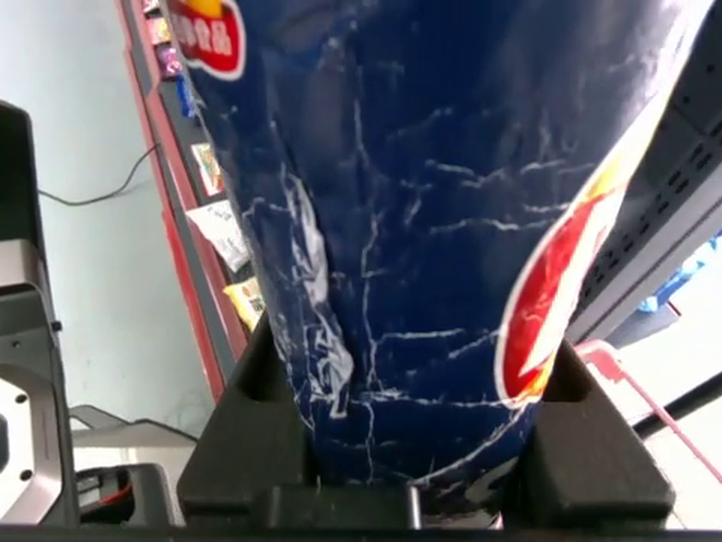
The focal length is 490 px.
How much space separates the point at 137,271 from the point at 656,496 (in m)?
1.265

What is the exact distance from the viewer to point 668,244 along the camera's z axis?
405mm

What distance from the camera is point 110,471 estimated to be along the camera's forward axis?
76.1cm

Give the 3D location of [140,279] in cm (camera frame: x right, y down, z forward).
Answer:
(-53.2, 1.9, 118.1)

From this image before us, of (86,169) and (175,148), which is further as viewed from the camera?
(86,169)

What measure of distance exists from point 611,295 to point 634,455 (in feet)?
1.383

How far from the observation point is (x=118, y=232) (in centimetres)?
125.1

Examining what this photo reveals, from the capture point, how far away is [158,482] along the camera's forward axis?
0.754 meters

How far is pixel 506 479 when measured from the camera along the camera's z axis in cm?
8.2

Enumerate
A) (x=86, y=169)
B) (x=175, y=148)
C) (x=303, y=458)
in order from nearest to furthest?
(x=303, y=458)
(x=175, y=148)
(x=86, y=169)

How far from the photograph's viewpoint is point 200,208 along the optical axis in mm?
727

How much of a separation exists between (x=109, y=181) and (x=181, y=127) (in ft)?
1.969

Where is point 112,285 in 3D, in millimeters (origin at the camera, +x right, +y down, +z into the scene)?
(-595, 33, 1169)

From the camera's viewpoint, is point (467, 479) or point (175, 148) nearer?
point (467, 479)

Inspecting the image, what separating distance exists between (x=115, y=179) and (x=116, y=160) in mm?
74

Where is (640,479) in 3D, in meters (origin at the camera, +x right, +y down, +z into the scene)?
(0.039, 0.030, 0.070)

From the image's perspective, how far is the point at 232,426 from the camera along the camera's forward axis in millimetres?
80

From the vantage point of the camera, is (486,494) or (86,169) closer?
(486,494)

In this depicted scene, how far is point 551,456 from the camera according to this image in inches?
2.92

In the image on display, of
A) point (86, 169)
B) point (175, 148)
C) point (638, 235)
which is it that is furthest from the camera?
point (86, 169)

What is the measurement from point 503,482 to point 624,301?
1.497 ft

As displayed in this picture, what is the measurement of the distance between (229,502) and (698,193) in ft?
1.309

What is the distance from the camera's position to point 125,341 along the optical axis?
109.7 centimetres
